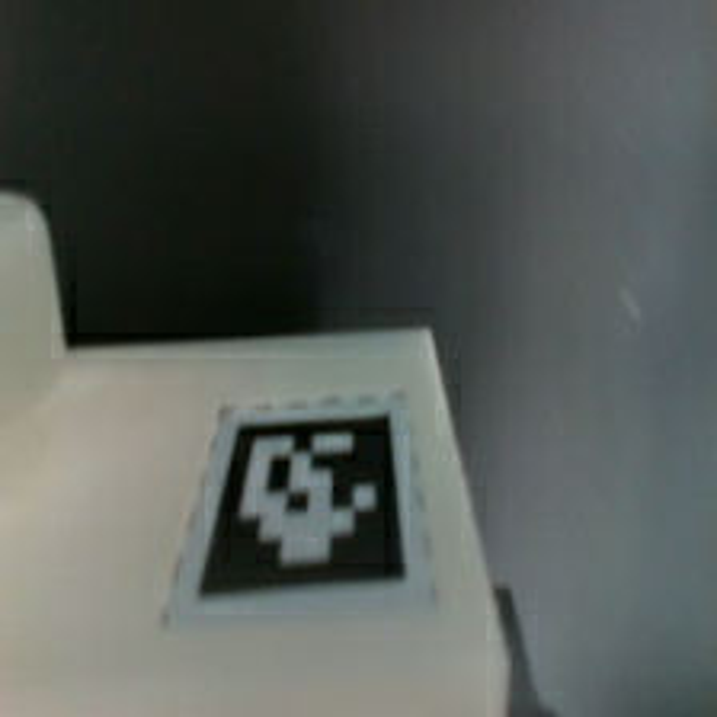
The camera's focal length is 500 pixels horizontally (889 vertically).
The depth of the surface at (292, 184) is 10 cm.
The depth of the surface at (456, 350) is 11 cm.
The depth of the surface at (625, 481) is 12 cm.
